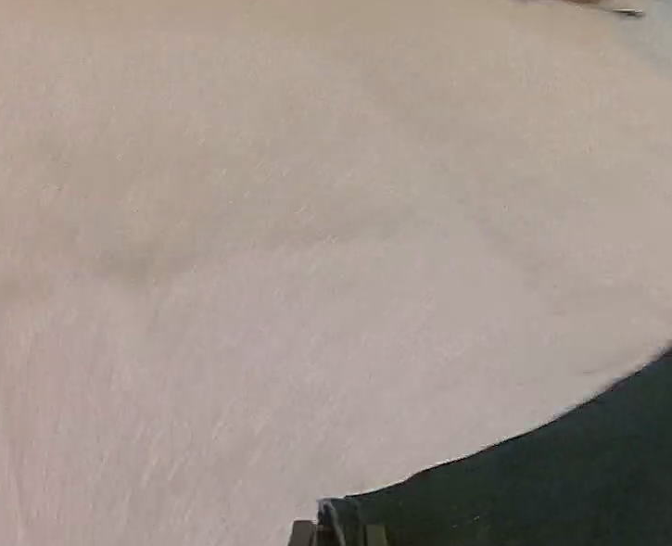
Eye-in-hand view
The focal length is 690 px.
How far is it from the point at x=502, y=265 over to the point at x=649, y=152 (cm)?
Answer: 24.2 cm
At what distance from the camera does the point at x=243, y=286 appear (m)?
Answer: 0.307 m
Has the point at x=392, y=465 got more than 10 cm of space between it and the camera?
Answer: Yes
